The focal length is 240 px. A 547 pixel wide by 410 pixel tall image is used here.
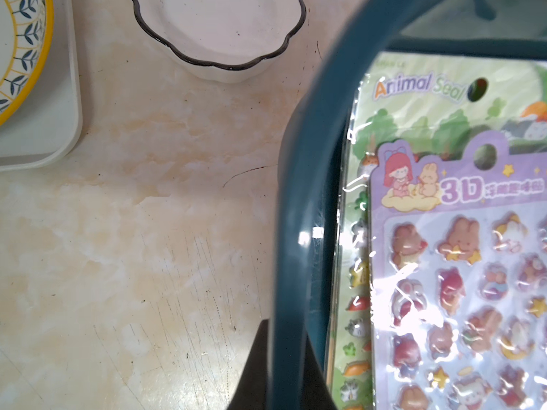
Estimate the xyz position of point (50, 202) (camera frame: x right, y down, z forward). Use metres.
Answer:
(-0.168, -0.002, 0.185)

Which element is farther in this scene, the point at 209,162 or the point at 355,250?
the point at 209,162

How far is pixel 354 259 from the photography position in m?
0.11

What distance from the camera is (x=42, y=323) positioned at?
17.9 cm

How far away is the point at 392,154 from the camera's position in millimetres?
104

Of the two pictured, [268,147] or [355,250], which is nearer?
[355,250]

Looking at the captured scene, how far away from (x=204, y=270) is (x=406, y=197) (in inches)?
6.33

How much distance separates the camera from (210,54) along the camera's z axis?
8.22 inches

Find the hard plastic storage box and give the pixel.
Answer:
(295, 198)

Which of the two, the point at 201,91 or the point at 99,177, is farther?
the point at 201,91

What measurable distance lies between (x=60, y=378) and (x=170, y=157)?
170 millimetres

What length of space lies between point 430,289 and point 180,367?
0.615ft

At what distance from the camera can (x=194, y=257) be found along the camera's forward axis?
0.20 m

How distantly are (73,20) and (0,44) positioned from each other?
0.05m

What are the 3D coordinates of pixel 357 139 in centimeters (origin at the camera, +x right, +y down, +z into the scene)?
(3.6, -2.7, 10.3)

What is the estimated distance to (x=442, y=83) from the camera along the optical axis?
0.10 metres

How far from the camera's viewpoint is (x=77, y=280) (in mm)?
185

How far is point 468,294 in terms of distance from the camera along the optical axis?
0.11 meters
